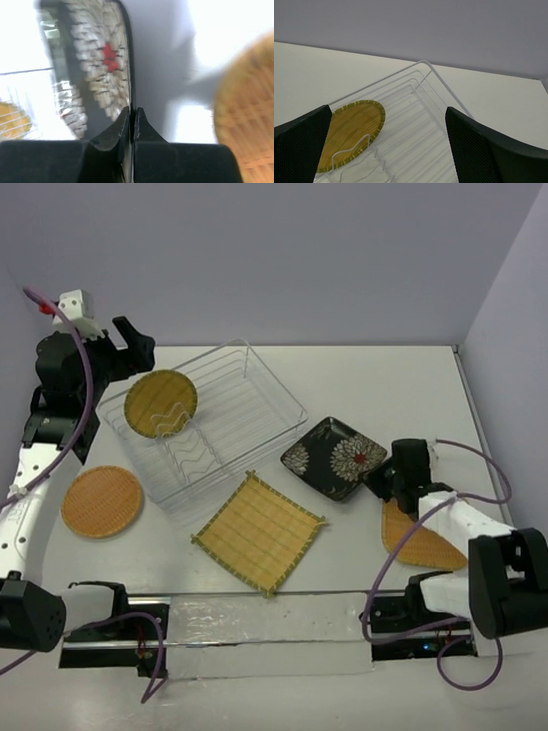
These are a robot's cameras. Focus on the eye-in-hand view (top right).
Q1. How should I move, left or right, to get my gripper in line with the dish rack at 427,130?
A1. right

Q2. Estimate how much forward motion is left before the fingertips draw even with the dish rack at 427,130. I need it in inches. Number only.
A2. 6.8

